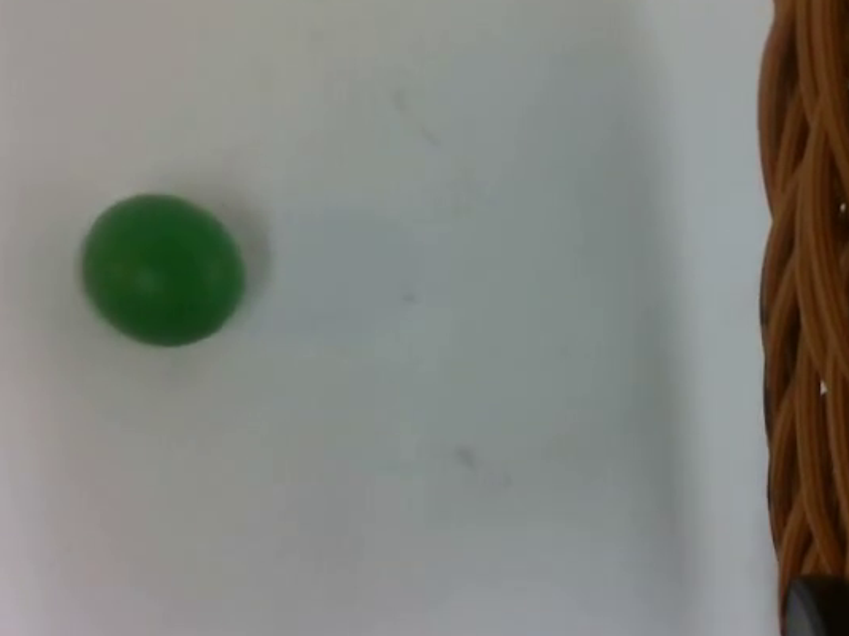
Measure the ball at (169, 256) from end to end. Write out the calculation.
Physical size ≈ 4.2 cm
Edge pixels: (129, 337), (195, 205)
Size in the image = √((195 - 129)² + (337 - 205)²) = 148 px
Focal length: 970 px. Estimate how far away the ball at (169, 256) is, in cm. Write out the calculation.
Distance = focal length × physical size / size in the image = 970 × 4.2 / 148 = 27.5 cm
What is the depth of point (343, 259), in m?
0.328
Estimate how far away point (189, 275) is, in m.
0.271
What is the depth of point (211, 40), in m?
0.319
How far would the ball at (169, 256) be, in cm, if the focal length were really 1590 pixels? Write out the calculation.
Distance = focal length × physical size / size in the image = 1590 × 4.2 / 148 = 45.1 cm
